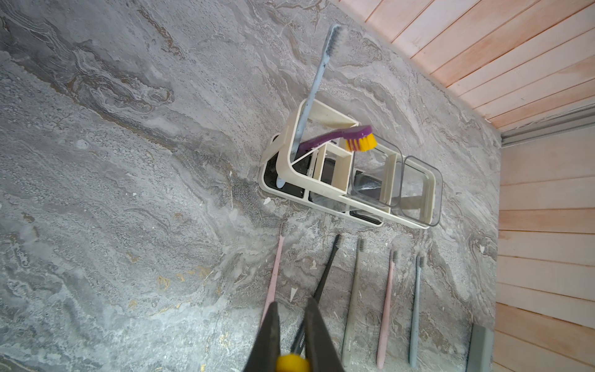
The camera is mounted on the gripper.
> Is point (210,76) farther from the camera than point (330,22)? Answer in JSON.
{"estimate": false}
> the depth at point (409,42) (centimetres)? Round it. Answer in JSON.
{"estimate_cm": 45}
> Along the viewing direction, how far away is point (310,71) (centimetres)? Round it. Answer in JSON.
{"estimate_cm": 35}
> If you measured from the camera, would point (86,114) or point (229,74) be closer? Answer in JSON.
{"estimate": "point (86,114)"}
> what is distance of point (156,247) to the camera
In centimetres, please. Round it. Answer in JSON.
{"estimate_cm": 24}
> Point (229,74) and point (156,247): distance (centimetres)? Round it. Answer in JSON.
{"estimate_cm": 23}
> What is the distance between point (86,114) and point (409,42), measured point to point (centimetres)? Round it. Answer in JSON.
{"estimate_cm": 57}
